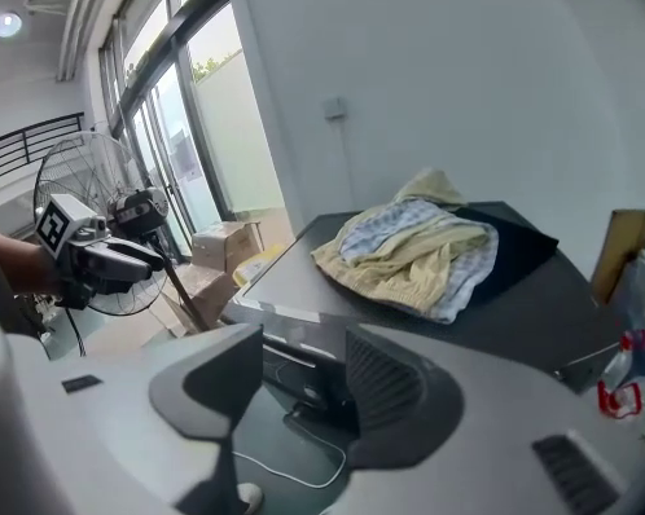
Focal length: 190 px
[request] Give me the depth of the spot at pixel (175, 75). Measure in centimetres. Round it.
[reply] 106 centimetres.
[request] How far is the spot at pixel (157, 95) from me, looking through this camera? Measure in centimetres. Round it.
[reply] Around 126 centimetres.
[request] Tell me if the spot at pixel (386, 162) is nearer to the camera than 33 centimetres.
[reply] no
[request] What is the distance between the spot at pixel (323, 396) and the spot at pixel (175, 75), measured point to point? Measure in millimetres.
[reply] Estimated: 2482 millimetres.
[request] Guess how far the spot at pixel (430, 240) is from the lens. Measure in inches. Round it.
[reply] The depth is 12 inches.
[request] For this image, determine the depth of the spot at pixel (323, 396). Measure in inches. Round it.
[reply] 10 inches from the camera.
